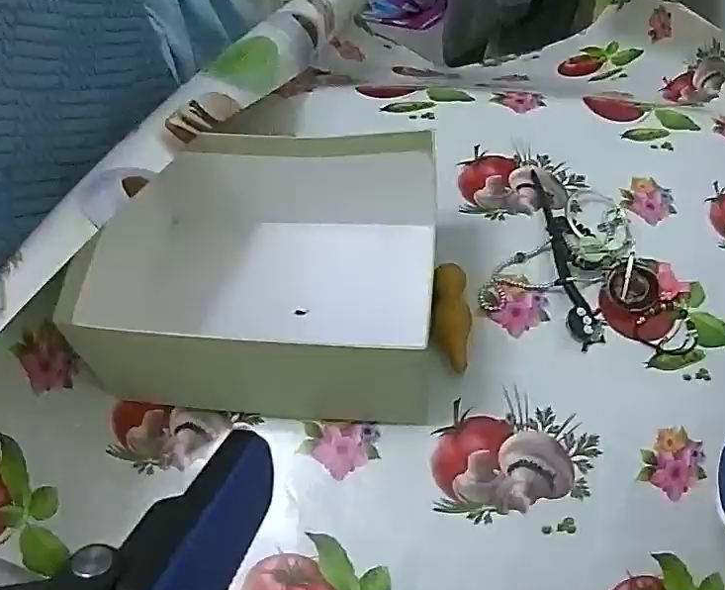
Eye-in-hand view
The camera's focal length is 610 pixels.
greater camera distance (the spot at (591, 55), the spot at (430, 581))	spot at (591, 55)
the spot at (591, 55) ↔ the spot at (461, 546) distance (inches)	28.3
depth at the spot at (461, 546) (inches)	15.0
